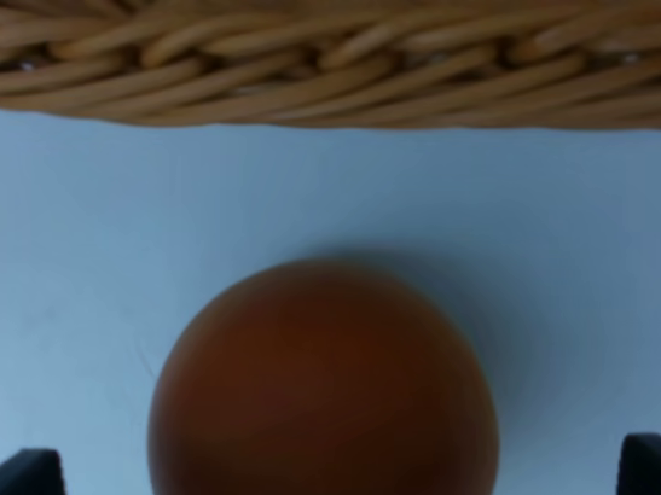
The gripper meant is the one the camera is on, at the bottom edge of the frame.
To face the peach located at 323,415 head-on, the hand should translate 3 millimeters to the left and 10 millimeters up.
